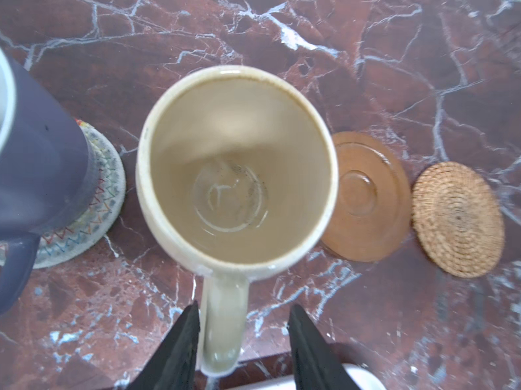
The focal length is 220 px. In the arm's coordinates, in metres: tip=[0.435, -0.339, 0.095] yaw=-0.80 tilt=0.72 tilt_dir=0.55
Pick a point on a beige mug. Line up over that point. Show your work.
Beige mug: at (237, 180)
Where the gripper would land: (242, 320)
Error right in the image ≈ 0.008 m (measured in the arm's xy plane; from this camera angle, the point appears left of the landing spot)
Error up in the image ≈ 0.076 m
Image right, in the arm's axes = (cos(yaw), sin(yaw)) = (cos(-0.80), sin(-0.80)) = (0.697, -0.717)
Image up, in the arm's axes = (-sin(yaw), cos(yaw)) = (0.717, 0.697)
Move = error right × image right + error up × image up = 0.008 × (0.697, -0.717) + 0.076 × (0.717, 0.697) = (0.060, 0.047) m
New position = tip + move = (0.435, -0.339) + (0.060, 0.047) = (0.495, -0.292) m
Length of the move = √(0.060² + 0.047²) = 0.076 m
Lined up before moving (within 0.02 m)? 0.076 ≥ 0.02, so no
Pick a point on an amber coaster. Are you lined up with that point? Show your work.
Amber coaster: at (369, 225)
Where the gripper would land: (242, 320)
Error right in the image ≈ 0.128 m
Error up in the image ≈ 0.046 m
Image right, in the arm's axes = (cos(yaw), sin(yaw)) = (cos(-0.80), sin(-0.80)) = (0.697, -0.717)
Image up, in the arm's axes = (-sin(yaw), cos(yaw)) = (0.717, 0.697)
Move = error right × image right + error up × image up = 0.128 × (0.697, -0.717) + 0.046 × (0.717, 0.697) = (0.122, -0.060) m
New position = tip + move = (0.435, -0.339) + (0.122, -0.060) = (0.557, -0.399) m
Length of the move = √(0.122² + (-0.060)²) = 0.136 m
Lined up (within 0.02 m)? 0.136 ≥ 0.02, so no
